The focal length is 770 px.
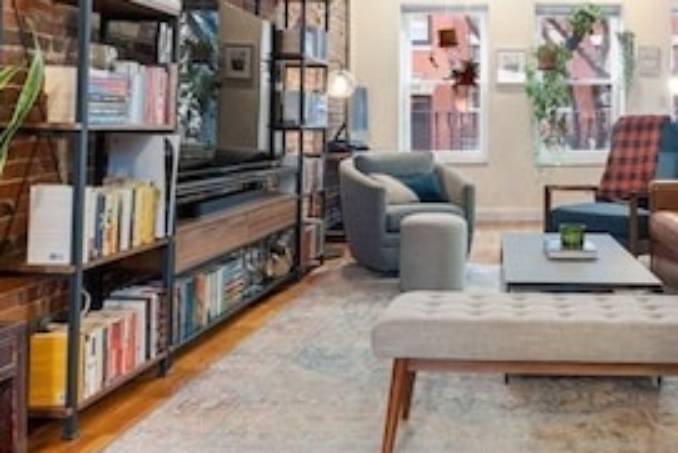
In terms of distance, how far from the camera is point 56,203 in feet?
9.04

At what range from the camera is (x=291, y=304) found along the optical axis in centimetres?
451

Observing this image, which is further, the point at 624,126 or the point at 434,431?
the point at 624,126

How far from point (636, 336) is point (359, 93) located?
5215 millimetres

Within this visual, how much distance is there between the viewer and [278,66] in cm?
491

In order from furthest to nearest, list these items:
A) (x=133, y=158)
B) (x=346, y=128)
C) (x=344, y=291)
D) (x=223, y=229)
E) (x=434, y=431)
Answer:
(x=346, y=128), (x=344, y=291), (x=223, y=229), (x=133, y=158), (x=434, y=431)

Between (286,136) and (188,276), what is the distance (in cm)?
191

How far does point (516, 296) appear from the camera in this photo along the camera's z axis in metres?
2.61

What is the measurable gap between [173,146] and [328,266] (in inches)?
96.2

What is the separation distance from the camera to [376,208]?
15.8 ft

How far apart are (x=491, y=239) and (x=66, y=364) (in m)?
4.26

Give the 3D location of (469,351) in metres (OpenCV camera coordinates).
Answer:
(0.38, 0.36, 2.25)

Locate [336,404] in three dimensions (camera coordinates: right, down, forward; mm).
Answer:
(15, 616, 2910)

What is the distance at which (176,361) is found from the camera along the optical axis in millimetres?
3623

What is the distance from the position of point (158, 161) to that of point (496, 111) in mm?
4659

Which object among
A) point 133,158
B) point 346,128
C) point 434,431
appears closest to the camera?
point 434,431

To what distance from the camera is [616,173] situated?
554cm

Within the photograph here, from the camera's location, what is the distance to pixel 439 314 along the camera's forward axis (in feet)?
7.64

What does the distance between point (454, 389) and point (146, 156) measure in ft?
4.89

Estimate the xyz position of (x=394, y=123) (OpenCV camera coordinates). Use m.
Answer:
(0.54, -0.99, 7.51)

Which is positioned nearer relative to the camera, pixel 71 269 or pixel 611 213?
pixel 71 269

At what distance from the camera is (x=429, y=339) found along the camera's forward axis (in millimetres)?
2272

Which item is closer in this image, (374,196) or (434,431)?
(434,431)
